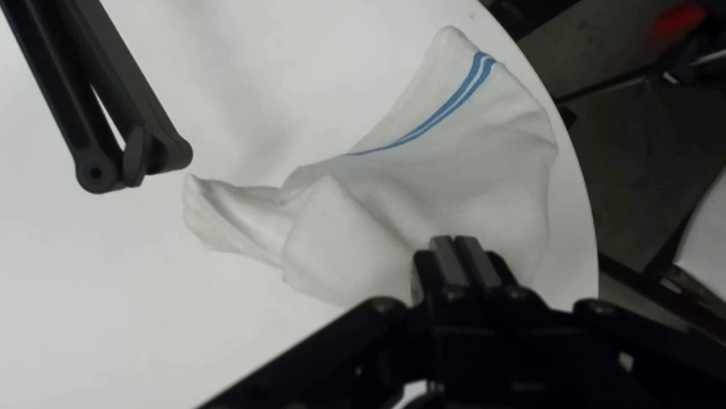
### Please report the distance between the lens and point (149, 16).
52.9 cm

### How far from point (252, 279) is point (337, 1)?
31.6 cm

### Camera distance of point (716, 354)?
10.6 cm

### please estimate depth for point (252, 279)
55.8 cm

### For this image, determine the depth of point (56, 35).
29.4 cm

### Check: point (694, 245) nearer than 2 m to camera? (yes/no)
yes

